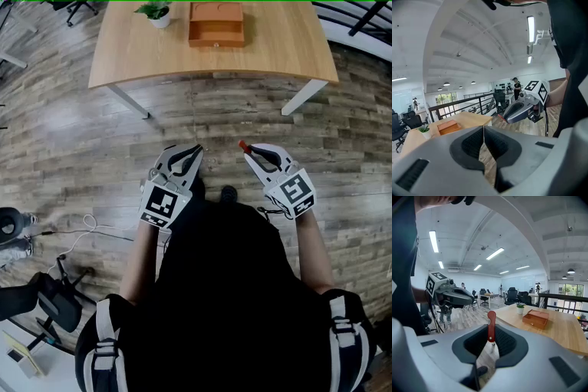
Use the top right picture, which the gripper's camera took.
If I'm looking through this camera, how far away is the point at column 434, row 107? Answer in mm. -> Close to 868 mm.
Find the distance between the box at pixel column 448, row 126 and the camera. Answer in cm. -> Somewhere near 55.3 cm.
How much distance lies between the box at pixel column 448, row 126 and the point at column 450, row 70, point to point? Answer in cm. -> Roughly 550.4 cm in a straight line.
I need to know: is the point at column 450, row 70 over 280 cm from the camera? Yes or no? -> yes
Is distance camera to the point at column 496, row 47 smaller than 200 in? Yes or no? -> yes
